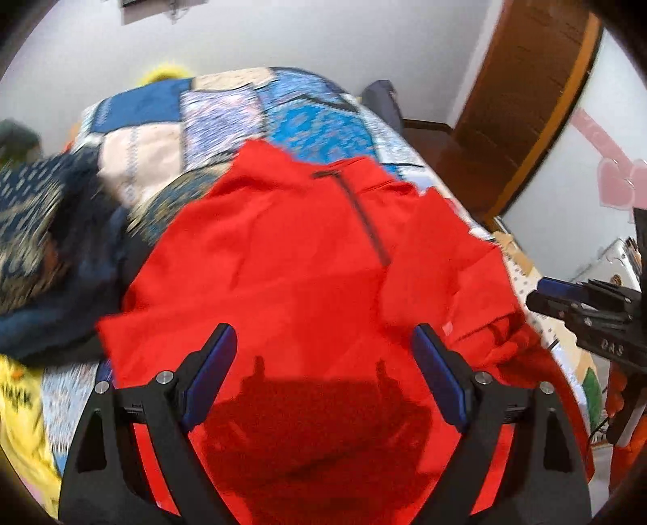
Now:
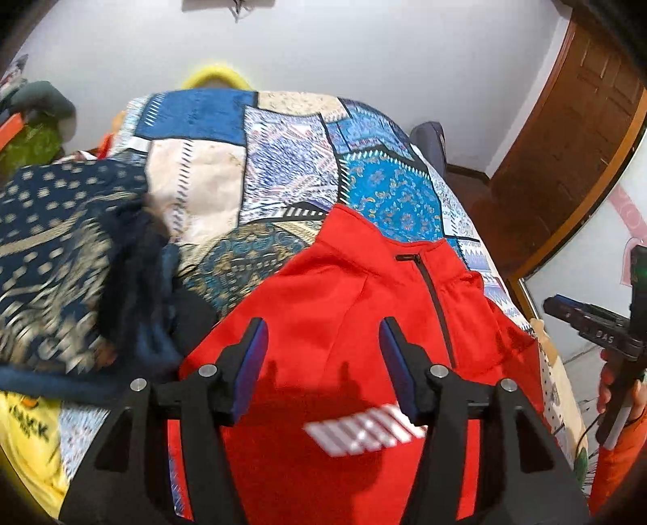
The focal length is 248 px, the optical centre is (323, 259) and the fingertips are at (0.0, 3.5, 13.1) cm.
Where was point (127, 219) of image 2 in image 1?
[79, 178]
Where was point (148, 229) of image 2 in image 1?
[101, 197]
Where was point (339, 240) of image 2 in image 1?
[249, 164]
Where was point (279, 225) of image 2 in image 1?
[206, 170]
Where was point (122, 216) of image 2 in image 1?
[75, 176]
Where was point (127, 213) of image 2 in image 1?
[79, 175]
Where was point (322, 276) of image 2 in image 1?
[236, 196]
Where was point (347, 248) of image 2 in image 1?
[258, 169]
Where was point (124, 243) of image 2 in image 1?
[76, 188]
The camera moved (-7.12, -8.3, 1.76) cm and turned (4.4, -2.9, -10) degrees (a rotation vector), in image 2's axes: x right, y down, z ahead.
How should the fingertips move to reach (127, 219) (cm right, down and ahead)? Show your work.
In image 1: (79, 178)
Lens distortion: too large to triangulate
Estimated depth ≈ 15.8 cm
Right of the camera ≈ -16.5 cm
Down from the camera ≈ -3.3 cm
Offset = (right, down, depth) − fingertips = (-16.5, -3.3, 15.8) − (0.0, 3.5, 13.1) = (-16.5, -6.8, 2.7) cm
Would the fingertips close on that exact spot? no
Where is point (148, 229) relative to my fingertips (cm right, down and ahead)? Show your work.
In image 1: (101, 197)
Lens distortion: too large to triangulate
Estimated depth ≈ 23.7 cm
Right of the camera ≈ -20.6 cm
Down from the camera ≈ -3.5 cm
Offset = (right, down, depth) − fingertips = (-20.6, -3.5, 23.7) − (0.0, 3.5, 13.1) = (-20.6, -7.0, 10.6) cm
Would the fingertips close on that exact spot? no
